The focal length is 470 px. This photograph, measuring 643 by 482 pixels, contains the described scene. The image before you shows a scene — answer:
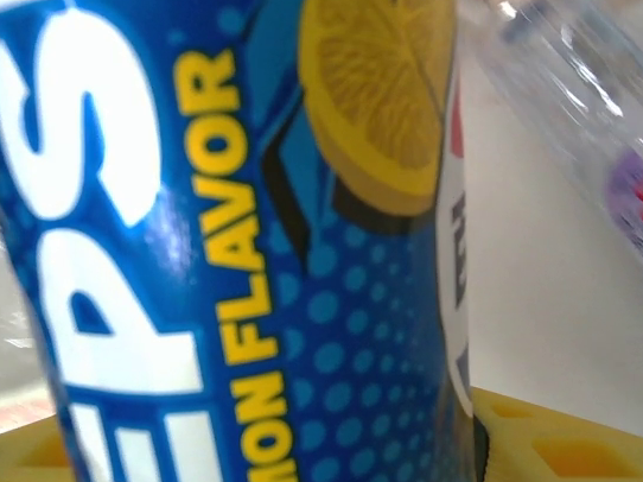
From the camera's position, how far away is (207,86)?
43mm

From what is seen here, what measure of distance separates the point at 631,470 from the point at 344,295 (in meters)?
0.046

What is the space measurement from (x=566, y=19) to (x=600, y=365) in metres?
0.177

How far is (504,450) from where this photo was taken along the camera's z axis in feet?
0.214

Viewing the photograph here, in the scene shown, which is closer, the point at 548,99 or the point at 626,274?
the point at 626,274

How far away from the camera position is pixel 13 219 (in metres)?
0.048

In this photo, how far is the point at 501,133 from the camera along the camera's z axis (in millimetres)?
236

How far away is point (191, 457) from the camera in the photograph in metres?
0.047

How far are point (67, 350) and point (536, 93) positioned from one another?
0.818 feet

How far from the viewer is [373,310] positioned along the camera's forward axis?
0.172 feet

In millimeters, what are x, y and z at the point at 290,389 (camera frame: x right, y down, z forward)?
(-3, 15, 49)

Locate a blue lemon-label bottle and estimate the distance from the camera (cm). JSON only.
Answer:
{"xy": [239, 251], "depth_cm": 4.6}

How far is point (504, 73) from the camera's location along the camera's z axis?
24.4 cm

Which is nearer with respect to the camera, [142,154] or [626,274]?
[142,154]

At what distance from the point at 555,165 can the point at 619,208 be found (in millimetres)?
51

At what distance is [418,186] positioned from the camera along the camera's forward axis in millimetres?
56

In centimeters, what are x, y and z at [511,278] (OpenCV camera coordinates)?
(8.9, 1.7, 21.8)

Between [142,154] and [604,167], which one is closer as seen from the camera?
[142,154]
